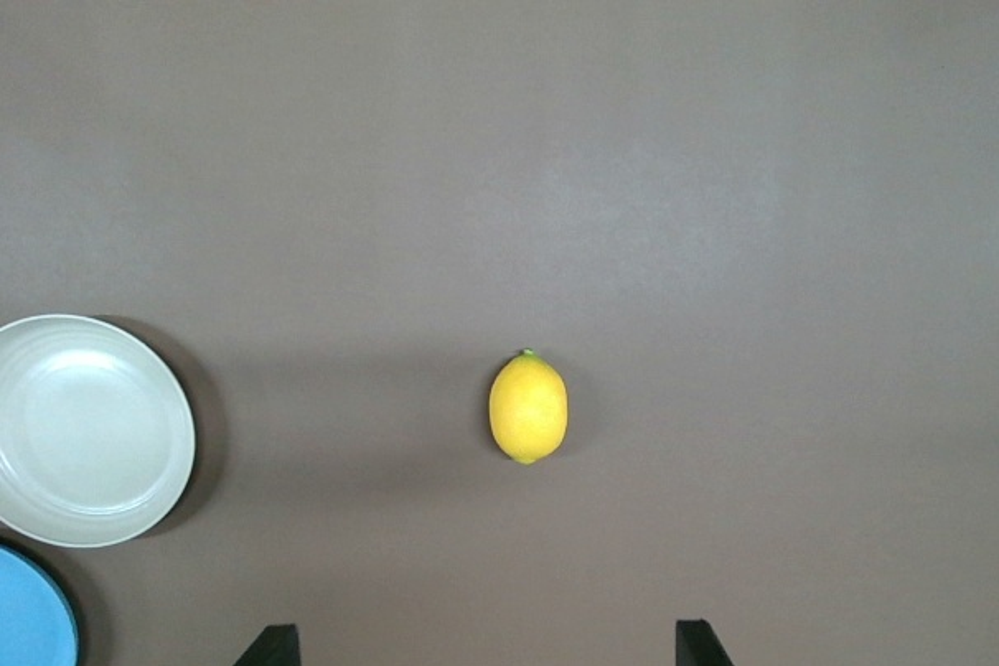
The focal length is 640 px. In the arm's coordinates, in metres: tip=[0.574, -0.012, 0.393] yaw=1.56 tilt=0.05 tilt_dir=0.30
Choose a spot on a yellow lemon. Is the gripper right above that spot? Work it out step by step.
Yellow lemon: pixel (528, 409)
Going straight down, the gripper lands at: (507, 404)
Error right in the image ≈ 0.016 m
Error up in the image ≈ -0.003 m
Image right, in the arm's axes = (cos(yaw), sin(yaw)) = (cos(1.56), sin(1.56)) = (0.011, 1.000)
Image up, in the arm's axes = (-sin(yaw), cos(yaw)) = (-1.000, 0.011)
Move = error right · image right + error up · image up = 0.016 · (0.011, 1.000) + (-0.003) · (-1.000, 0.011) = (0.003, 0.016) m
Target = tip + move = (0.574, -0.012) + (0.003, 0.016) = (0.577, 0.004) m
Length of the move = √(0.003² + 0.016²) = 0.016 m
Lined up (within 0.02 m)? 0.016 < 0.02, so yes
